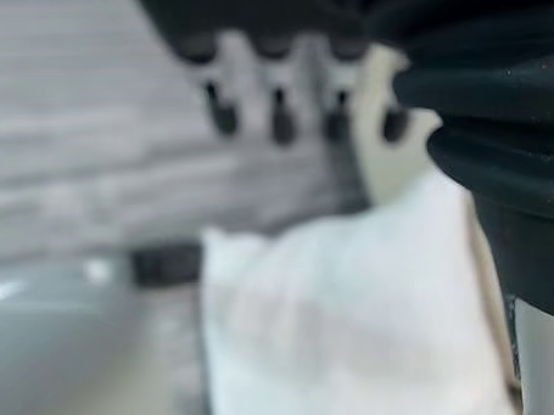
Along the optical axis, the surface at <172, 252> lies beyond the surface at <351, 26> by 21 inches.
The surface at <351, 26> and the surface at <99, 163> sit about 25 inches from each other.
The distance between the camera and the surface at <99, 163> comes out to 26 inches.
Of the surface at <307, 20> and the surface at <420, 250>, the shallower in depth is the surface at <307, 20>.
